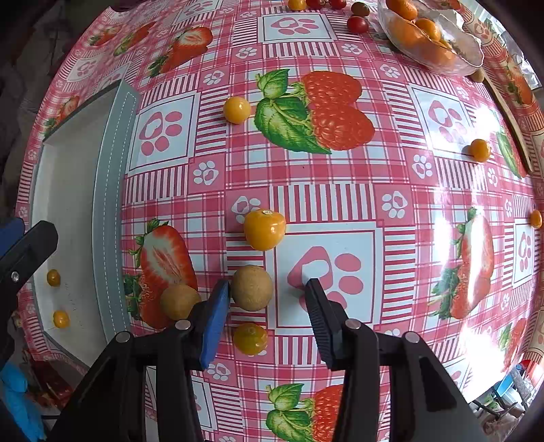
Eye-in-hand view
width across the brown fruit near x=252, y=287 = 2.4 centimetres
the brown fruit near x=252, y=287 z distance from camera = 10.9 centimetres
